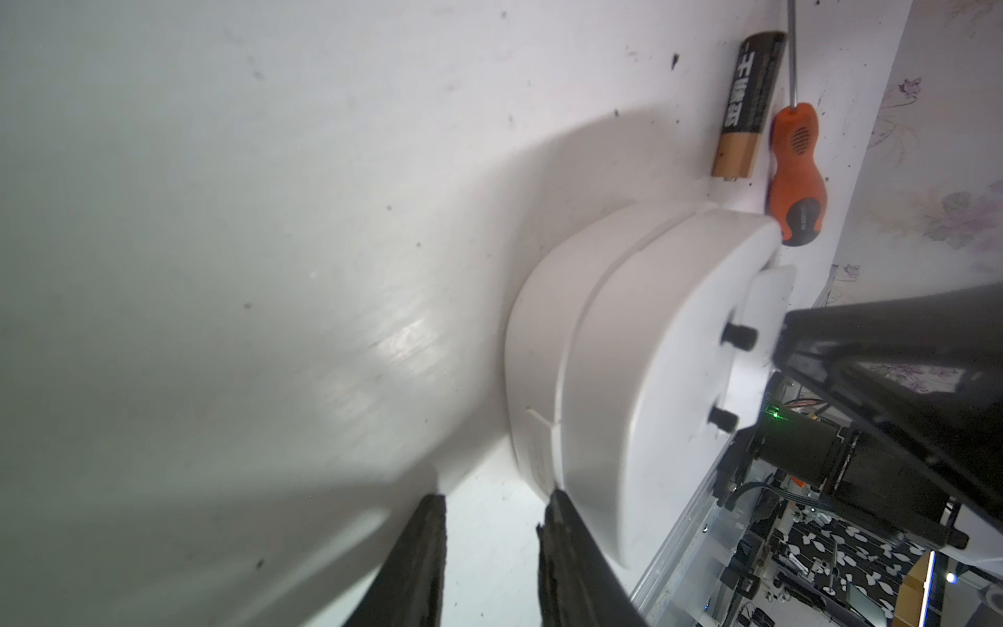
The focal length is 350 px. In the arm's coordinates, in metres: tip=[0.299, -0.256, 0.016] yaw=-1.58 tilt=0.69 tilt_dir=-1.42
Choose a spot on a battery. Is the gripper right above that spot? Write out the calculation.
Battery: at (749, 105)
Where the gripper would land: (472, 481)
Offset right in the picture ≈ 0.128 m
Offset up in the picture ≈ 0.101 m
Picture right, in the arm's axes = (cos(yaw), sin(yaw)) = (cos(-1.58), sin(-1.58)) = (-0.009, -1.000)
Picture up, in the arm's axes = (-sin(yaw), cos(yaw)) = (1.000, -0.009)
Move = offset right × picture right + offset up × picture up = 0.128 × (-0.009, -1.000) + 0.101 × (1.000, -0.009) = (0.100, -0.129) m
Target = tip + move = (0.299, -0.256) + (0.100, -0.129) = (0.399, -0.385) m
Length of the move = √(0.100² + (-0.129)²) = 0.163 m
Lined up (within 0.02 m)? 0.163 ≥ 0.02, so no
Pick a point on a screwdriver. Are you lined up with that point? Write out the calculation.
Screwdriver: at (797, 173)
Where the gripper would land: (472, 481)
Offset right in the picture ≈ 0.212 m
Offset up in the picture ≈ 0.078 m
Picture right, in the arm's axes = (cos(yaw), sin(yaw)) = (cos(-1.58), sin(-1.58)) = (-0.009, -1.000)
Picture up, in the arm's axes = (-sin(yaw), cos(yaw)) = (1.000, -0.009)
Move = offset right × picture right + offset up × picture up = 0.212 × (-0.009, -1.000) + 0.078 × (1.000, -0.009) = (0.076, -0.213) m
Target = tip + move = (0.299, -0.256) + (0.076, -0.213) = (0.375, -0.469) m
Length of the move = √(0.076² + (-0.213)²) = 0.226 m
Lined up (within 0.02 m)? 0.226 ≥ 0.02, so no
